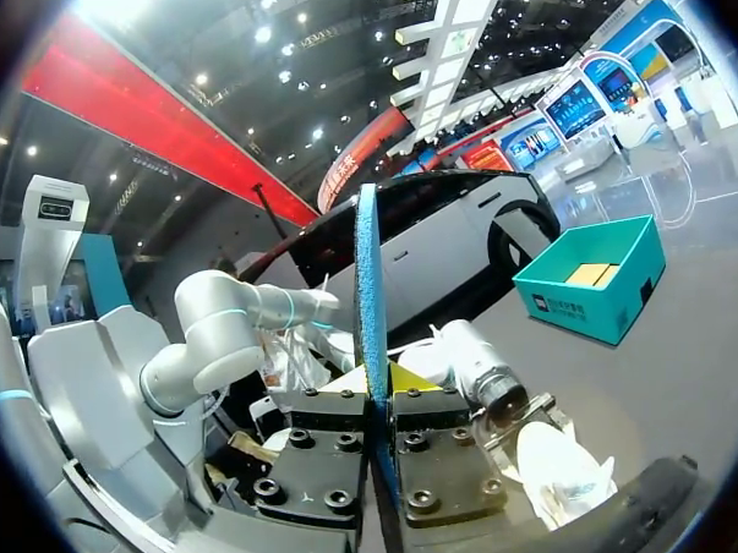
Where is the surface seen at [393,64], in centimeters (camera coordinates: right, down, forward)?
(53.0, -515.8, 474.4)

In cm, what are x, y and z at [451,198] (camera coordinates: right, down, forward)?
(91.7, -87.5, 273.0)

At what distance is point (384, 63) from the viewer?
4.638 meters

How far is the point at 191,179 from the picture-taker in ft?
15.824

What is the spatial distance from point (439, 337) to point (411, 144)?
7.331 meters

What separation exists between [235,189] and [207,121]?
2031 millimetres

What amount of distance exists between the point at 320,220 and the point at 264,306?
98.78 inches

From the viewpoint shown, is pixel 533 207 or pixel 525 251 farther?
pixel 533 207

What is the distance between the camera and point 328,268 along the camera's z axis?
286.0 cm

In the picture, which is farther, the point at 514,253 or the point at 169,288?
the point at 169,288

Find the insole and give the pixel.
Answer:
[369,295]

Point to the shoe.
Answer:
(559,472)

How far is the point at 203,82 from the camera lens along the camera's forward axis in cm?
314.1

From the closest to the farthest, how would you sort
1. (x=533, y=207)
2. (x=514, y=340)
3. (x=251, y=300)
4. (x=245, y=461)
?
(x=251, y=300) < (x=514, y=340) < (x=245, y=461) < (x=533, y=207)

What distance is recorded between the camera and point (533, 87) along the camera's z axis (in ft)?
18.184

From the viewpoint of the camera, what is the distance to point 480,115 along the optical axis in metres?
6.700

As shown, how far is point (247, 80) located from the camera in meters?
3.683

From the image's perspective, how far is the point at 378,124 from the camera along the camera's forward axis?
5937 millimetres

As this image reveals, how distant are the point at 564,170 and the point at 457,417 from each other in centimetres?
744.3
